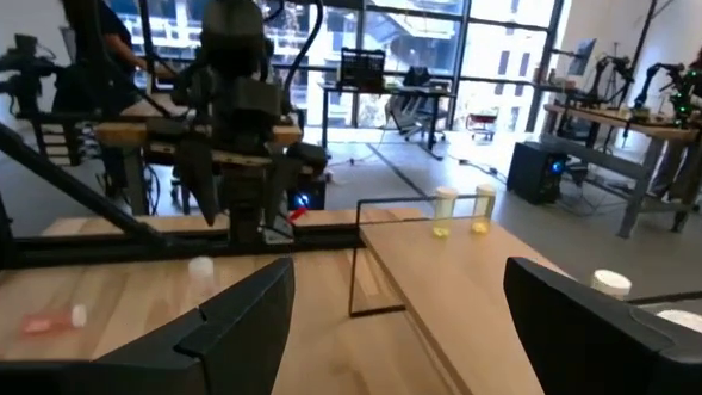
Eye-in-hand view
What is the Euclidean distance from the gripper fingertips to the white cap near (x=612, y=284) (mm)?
roughly 257 mm
